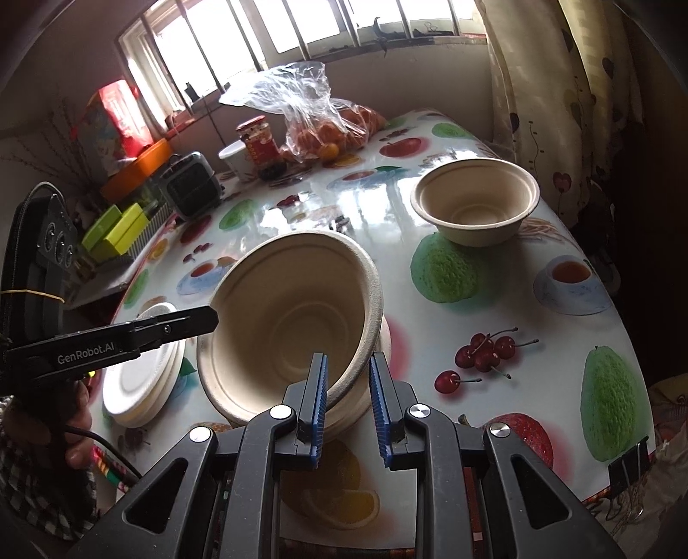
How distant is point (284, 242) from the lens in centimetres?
18.4

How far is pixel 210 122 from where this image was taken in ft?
2.092

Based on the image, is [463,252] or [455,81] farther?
[455,81]

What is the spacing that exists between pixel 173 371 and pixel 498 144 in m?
0.865

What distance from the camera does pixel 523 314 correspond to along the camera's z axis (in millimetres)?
179

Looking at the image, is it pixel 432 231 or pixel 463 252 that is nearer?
pixel 463 252

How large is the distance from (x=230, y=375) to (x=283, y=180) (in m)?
0.422

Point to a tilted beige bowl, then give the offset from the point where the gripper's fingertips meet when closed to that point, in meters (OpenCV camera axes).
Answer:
(283, 318), offset (-0.048, -0.016, 0.074)

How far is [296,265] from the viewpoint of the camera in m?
0.190

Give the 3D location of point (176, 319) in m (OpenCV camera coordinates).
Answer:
(-0.103, 0.016, 0.140)

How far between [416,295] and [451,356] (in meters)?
0.066

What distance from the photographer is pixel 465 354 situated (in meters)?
0.181

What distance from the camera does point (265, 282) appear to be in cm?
19.6

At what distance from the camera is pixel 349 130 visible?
17.81 inches

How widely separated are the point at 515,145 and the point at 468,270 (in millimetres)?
386

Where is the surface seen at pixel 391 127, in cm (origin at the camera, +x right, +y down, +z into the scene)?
(11.0, -38.1, 52.1)

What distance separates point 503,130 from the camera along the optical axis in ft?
1.732

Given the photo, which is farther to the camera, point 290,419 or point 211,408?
point 211,408
